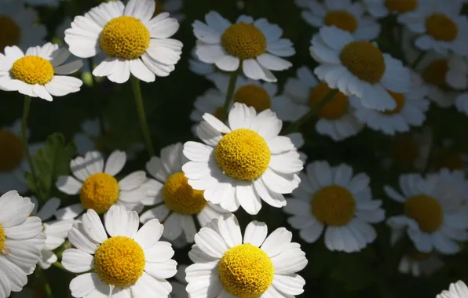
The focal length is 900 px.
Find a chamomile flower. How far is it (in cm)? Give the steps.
Location: (242, 161)
Opposite edges: (184, 148), (300, 170)
Apparent span = √((300 − 184)² + (170 − 148)²) = 118 px
True span ≈ 2.2 cm
Distance = focal length × true span / apparent span = 900 × 2.2 / 118 = 16.8 cm
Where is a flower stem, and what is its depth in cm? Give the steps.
Location: (142, 115)
Opposite edges: (133, 76), (151, 156)
Apparent span = √((151 − 133)² + (156 − 76)²) = 82 px
True span ≈ 1.6 cm
Distance = focal length × true span / apparent span = 900 × 1.6 / 82 = 17.6 cm
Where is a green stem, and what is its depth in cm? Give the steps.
Location: (27, 145)
Opposite edges: (24, 96), (39, 198)
Apparent span = √((39 − 24)² + (198 − 96)²) = 103 px
True span ≈ 1.9 cm
Distance = focal length × true span / apparent span = 900 × 1.9 / 103 = 16.6 cm
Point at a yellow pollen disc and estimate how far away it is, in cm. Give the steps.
Location: (243, 154)
Opposite edges: (216, 146), (268, 163)
Apparent span = √((268 − 216)² + (163 − 146)²) = 55 px
True span ≈ 1.0 cm
Distance = focal length × true span / apparent span = 900 × 1.0 / 55 = 16.4 cm
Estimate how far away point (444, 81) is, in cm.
23.0
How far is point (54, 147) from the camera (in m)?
0.18
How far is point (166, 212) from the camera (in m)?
0.17
